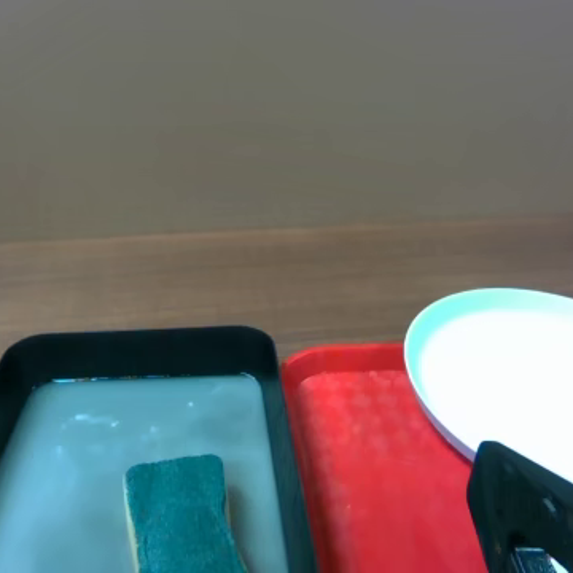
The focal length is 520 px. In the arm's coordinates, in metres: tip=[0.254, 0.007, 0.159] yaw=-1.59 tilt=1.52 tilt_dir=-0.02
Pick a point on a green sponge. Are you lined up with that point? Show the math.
Green sponge: pixel (174, 487)
Where the gripper would land if lowered straight down: below the image
Gap right in the image ≈ -0.025 m
Gap up in the image ≈ 0.114 m
Image right, in the arm's axes = (cos(yaw), sin(yaw)) = (cos(-1.59), sin(-1.59)) = (-0.019, -1.000)
Image up, in the arm's axes = (-sin(yaw), cos(yaw)) = (1.000, -0.019)
Move = gap right × image right + gap up × image up = -0.025 × (-0.019, -1.000) + 0.114 × (1.000, -0.019) = (0.114, 0.023) m
Goal = tip + move = (0.254, 0.007) + (0.114, 0.023) = (0.368, 0.030) m
Distance to move = √(0.114² + 0.023²) = 0.116 m
Lined up (within 0.02 m)? 0.116 ≥ 0.02, so no
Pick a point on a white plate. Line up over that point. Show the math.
White plate: pixel (546, 376)
Where the gripper would land if lowered straight down: below the image
Gap right in the image ≈ 0.229 m
Gap up in the image ≈ 0.218 m
Image right, in the arm's axes = (cos(yaw), sin(yaw)) = (cos(-1.59), sin(-1.59)) = (-0.019, -1.000)
Image up, in the arm's axes = (-sin(yaw), cos(yaw)) = (1.000, -0.019)
Move = gap right × image right + gap up × image up = 0.229 × (-0.019, -1.000) + 0.218 × (1.000, -0.019) = (0.214, -0.233) m
Goal = tip + move = (0.254, 0.007) + (0.214, -0.233) = (0.468, -0.226) m
Distance to move = √(0.214² + (-0.233)²) = 0.316 m
Lined up before moving (within 0.02 m)? 0.316 ≥ 0.02, so no
